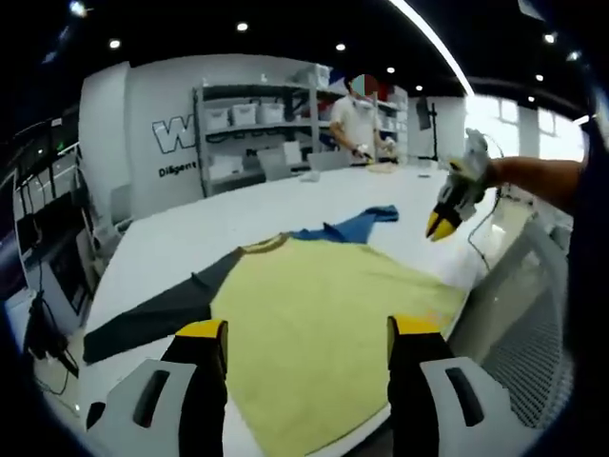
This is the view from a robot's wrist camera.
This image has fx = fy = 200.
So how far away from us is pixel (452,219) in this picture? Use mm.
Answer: approximately 269 mm
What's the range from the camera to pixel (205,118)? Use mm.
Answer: approximately 1741 mm
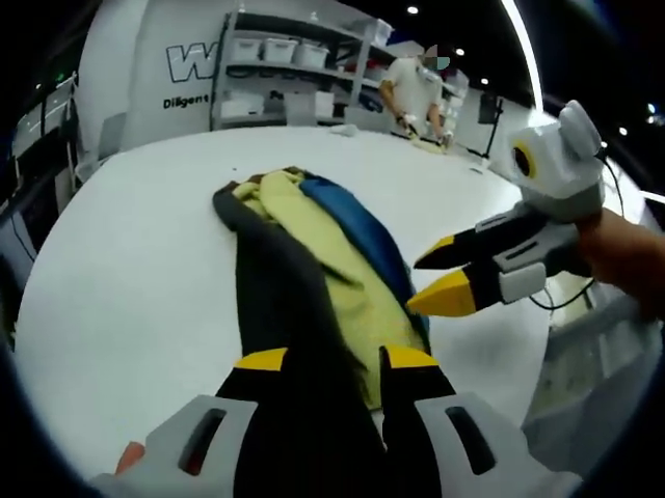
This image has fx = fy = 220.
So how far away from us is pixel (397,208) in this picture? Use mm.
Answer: approximately 374 mm
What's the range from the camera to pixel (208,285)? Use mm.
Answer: approximately 178 mm
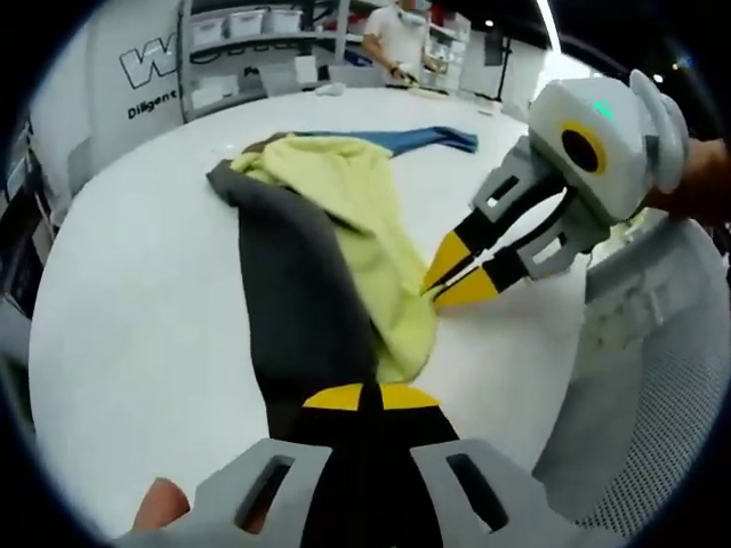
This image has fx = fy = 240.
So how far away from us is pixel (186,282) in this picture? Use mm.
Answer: approximately 159 mm
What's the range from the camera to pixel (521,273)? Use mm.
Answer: approximately 125 mm
